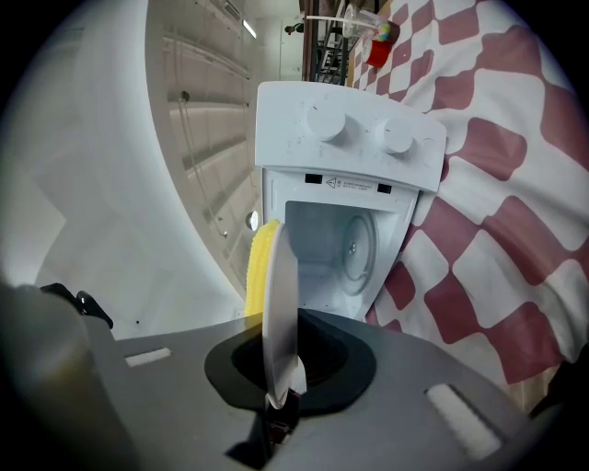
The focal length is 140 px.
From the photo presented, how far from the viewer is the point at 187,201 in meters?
1.195

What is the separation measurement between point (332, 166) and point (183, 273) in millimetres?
2923

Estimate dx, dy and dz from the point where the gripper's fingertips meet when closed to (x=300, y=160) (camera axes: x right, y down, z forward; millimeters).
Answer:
(13, -141, 36)

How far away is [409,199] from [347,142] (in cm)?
13.7

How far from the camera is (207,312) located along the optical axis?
2435mm

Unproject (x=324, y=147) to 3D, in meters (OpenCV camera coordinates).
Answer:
(0.032, -0.098, 0.131)

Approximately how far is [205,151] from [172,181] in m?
2.404

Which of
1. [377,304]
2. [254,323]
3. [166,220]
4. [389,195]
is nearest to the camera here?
[254,323]

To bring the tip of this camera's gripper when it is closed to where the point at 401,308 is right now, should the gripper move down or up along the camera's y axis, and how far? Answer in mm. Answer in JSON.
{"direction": "down", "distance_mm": 78}

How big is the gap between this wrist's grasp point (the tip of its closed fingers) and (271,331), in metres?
0.033

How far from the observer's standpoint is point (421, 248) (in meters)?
0.182

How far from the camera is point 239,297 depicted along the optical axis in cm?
276.1

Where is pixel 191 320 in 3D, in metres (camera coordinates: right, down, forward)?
(-2.067, 1.636, 2.179)

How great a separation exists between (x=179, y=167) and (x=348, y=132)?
1544 mm

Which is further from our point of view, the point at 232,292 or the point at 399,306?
the point at 232,292

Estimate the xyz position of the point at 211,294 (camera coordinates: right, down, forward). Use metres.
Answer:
(-1.820, 1.212, 2.649)

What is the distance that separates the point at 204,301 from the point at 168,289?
77.9cm

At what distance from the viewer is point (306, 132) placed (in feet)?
0.411

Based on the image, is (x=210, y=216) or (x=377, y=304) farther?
(x=210, y=216)

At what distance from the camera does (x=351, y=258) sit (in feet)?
1.243

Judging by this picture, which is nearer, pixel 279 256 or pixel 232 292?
pixel 279 256

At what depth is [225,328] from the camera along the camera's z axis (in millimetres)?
67

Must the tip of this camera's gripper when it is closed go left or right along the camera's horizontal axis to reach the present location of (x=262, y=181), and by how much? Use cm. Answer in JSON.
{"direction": "left", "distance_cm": 3.7}

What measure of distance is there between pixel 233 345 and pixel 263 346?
0.026 metres

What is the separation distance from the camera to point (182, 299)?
7.378 feet

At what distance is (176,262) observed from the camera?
1.859 meters

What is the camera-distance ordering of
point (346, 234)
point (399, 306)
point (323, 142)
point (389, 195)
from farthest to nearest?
point (346, 234) → point (399, 306) → point (389, 195) → point (323, 142)
